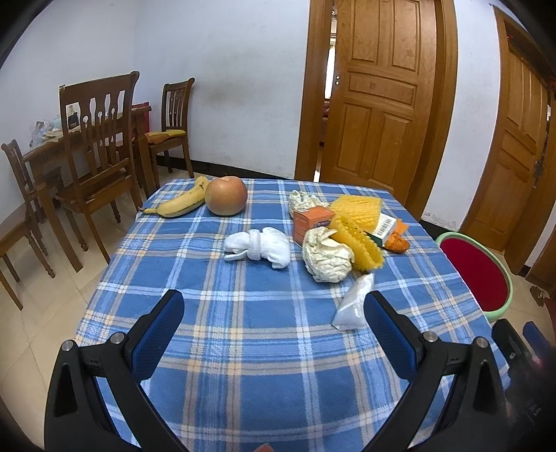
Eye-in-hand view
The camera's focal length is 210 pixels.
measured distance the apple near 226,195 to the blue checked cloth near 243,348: 8.9 in.
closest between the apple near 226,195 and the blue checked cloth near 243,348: The blue checked cloth.
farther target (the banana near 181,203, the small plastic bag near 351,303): The banana.
